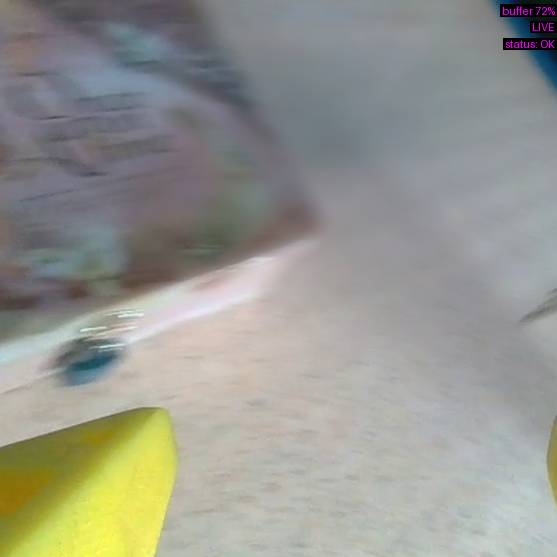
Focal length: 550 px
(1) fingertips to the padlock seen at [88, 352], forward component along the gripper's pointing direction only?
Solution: 129 mm.
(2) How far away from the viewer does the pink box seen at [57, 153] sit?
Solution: 244 mm.
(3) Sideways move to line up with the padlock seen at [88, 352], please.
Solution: 125 mm to the left.
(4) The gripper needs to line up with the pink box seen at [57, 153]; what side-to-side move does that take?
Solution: 137 mm to the left.
